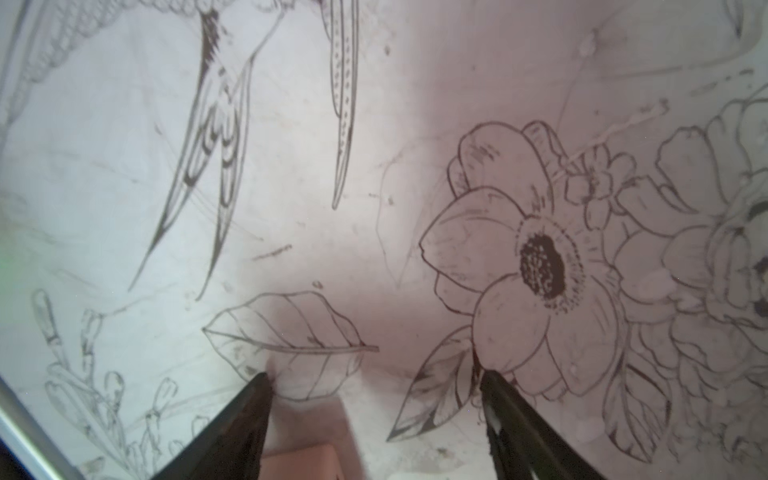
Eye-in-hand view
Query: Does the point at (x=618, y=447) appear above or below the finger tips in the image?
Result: below
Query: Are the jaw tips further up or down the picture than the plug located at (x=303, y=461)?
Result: up
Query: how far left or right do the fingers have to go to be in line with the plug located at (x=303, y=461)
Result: 28 mm left
